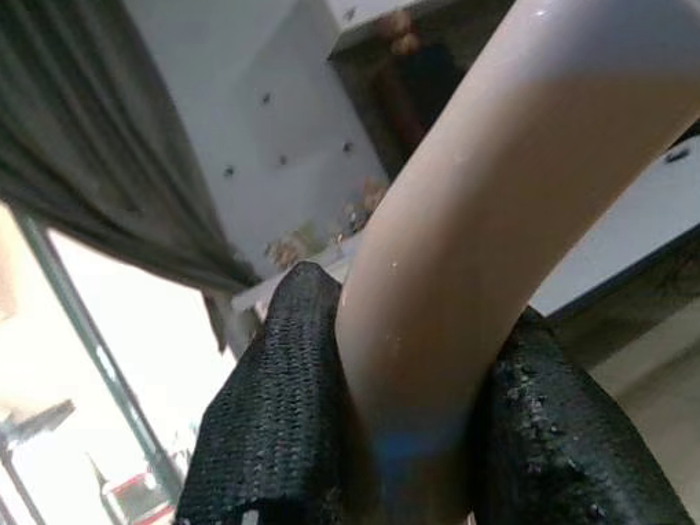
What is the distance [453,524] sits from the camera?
0.252ft

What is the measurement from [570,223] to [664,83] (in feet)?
0.059

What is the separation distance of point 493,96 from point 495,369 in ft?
0.107

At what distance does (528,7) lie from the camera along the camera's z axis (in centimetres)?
6.2

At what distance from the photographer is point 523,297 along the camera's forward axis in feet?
0.217

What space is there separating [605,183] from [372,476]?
4.5 cm

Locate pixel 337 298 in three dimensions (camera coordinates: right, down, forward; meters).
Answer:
(-0.002, 0.005, 0.075)

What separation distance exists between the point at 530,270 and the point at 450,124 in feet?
0.064

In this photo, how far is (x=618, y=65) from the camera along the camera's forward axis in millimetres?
59

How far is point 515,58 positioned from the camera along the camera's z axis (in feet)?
0.200

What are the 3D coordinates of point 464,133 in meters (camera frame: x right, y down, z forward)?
(0.013, -0.015, 0.063)

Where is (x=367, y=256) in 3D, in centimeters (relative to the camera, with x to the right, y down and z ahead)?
(0.2, -0.1, 7.0)

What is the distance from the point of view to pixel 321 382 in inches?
2.39

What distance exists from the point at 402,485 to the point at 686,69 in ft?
0.193

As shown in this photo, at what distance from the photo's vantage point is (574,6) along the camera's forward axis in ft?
0.195

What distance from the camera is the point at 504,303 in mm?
64

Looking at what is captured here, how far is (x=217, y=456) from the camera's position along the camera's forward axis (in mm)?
56
